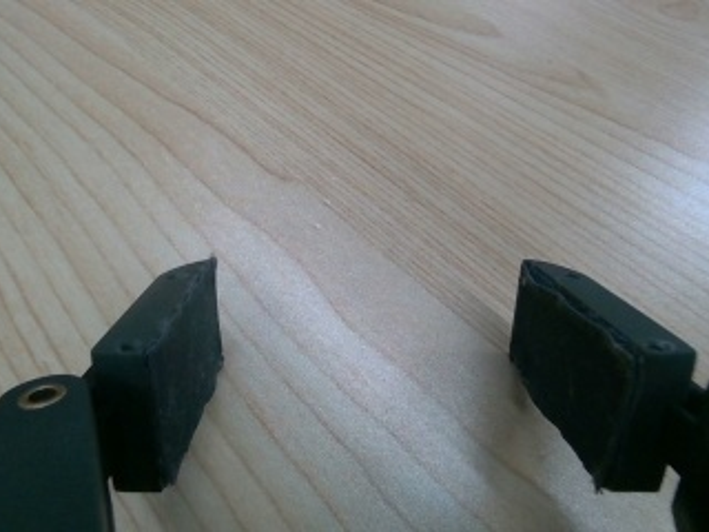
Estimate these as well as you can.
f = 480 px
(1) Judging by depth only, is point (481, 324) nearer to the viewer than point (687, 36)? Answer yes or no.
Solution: Yes
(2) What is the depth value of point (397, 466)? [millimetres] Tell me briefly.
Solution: Estimated at 96 mm.
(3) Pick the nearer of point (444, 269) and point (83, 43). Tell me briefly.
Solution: Going with point (444, 269).
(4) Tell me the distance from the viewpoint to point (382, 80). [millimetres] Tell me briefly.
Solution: Its depth is about 153 mm.
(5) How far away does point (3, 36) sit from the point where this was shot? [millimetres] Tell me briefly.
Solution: 157 mm, roughly.
